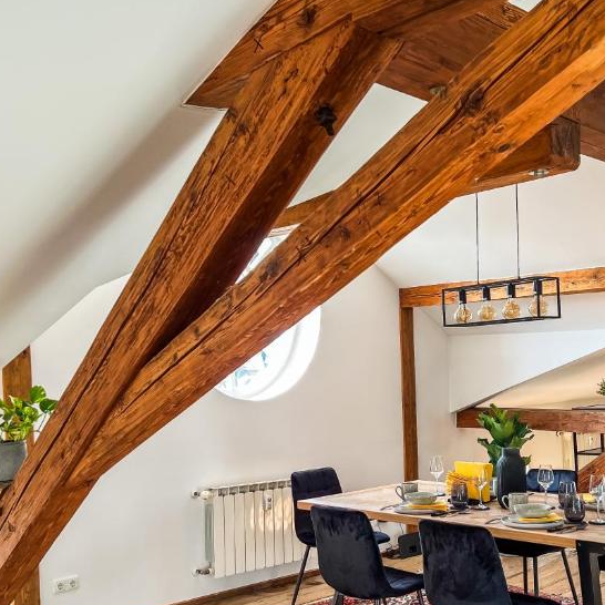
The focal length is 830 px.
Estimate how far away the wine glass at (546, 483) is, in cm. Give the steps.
Endpoints: (548, 467), (543, 501)
True size ≈ 16.2 cm
Size in pixels = sqrt((548 - 543)^2 + (501 - 467)^2) = 34 px
Distance = focal length * true size / size in pixels = 830 * 16.2 / 34 = 395.5 cm
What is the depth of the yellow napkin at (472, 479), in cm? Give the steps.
Endpoints: (447, 481), (492, 481)
True size ≈ 22.0 cm
Size in pixels = 492 - 447 = 45 px
Distance = focal length * true size / size in pixels = 830 * 22.0 / 45 = 405.8 cm
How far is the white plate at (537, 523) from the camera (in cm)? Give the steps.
Endpoints: (502, 524), (564, 523)
True size ≈ 24.9 cm
Size in pixels = sqrt((564 - 502)^2 + (524 - 523)^2) = 62 px
Distance = focal length * true size / size in pixels = 830 * 24.9 / 62 = 333.3 cm
